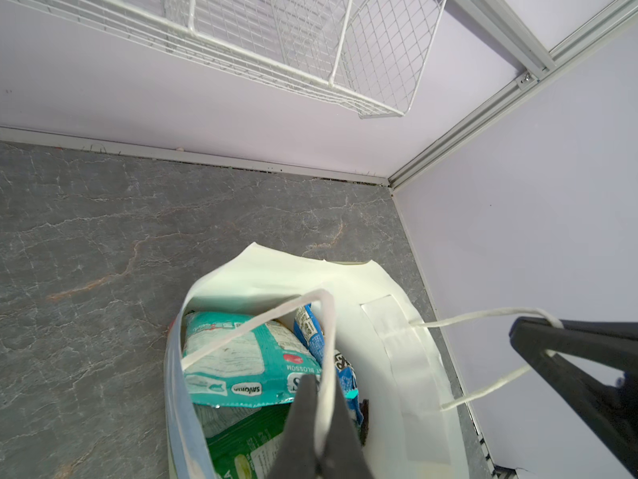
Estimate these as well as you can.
Which object, the spot at pixel x=593, y=181 or the spot at pixel x=327, y=370, has more distance to the camera? Answer: That would be the spot at pixel x=593, y=181.
Looking at this photo, what's the depth of the spot at pixel x=98, y=315? Answer: 315 mm or so.
Which of the spot at pixel x=115, y=131 or the spot at pixel x=267, y=174 is the shorter distance from the camera? Answer: It looks like the spot at pixel x=115, y=131 is nearer.
please estimate depth for the spot at pixel x=630, y=343 Answer: Somewhere near 115 mm.
Using depth, how far is the spot at pixel x=327, y=370 from the spot at pixel x=98, y=315? Answer: It's about 354 mm.
